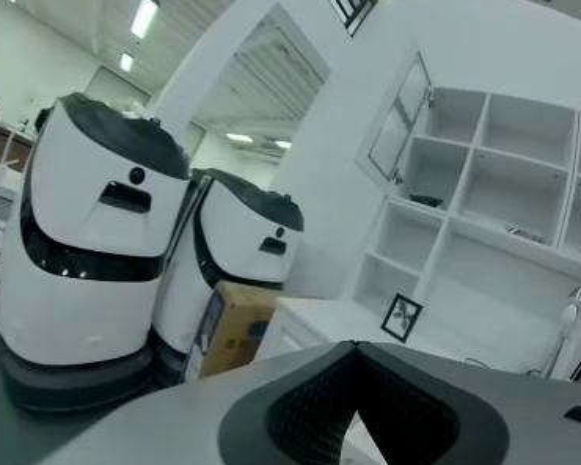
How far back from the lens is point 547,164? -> About 520 millimeters.
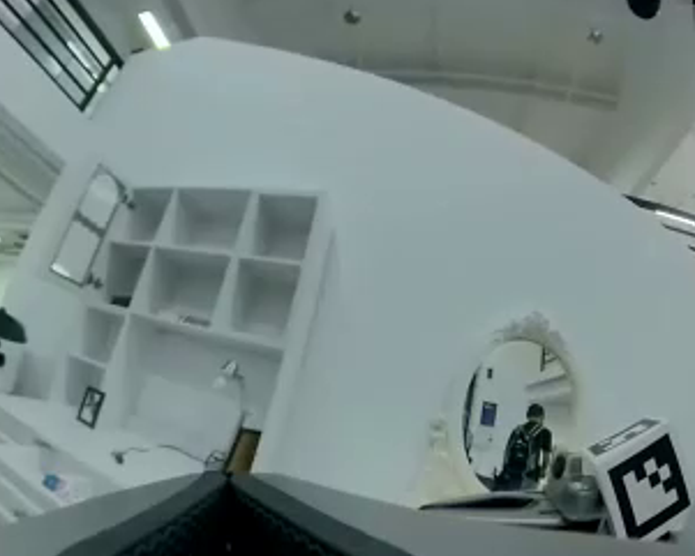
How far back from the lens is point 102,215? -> About 1300 millimeters.
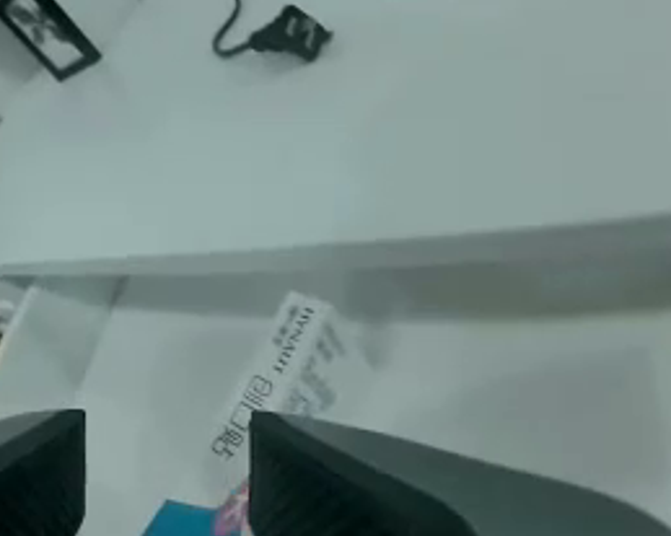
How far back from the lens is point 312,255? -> About 131 millimeters.
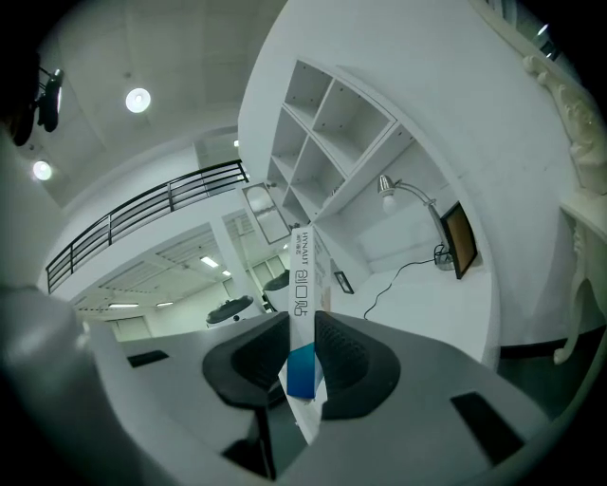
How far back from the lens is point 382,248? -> About 812 millimeters.
